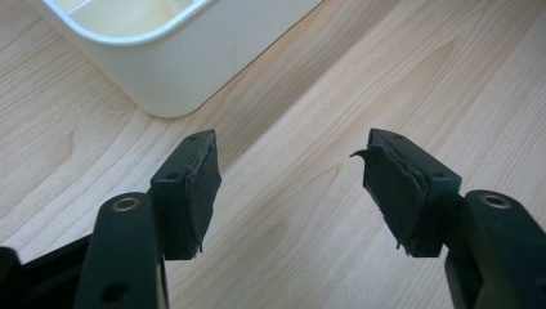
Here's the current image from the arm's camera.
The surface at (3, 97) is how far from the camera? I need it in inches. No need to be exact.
7
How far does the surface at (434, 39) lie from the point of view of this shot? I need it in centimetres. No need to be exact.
22
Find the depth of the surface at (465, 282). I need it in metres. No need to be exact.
0.06
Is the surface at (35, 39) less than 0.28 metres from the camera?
yes
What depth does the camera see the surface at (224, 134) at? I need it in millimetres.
177
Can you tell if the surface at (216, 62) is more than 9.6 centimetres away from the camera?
yes
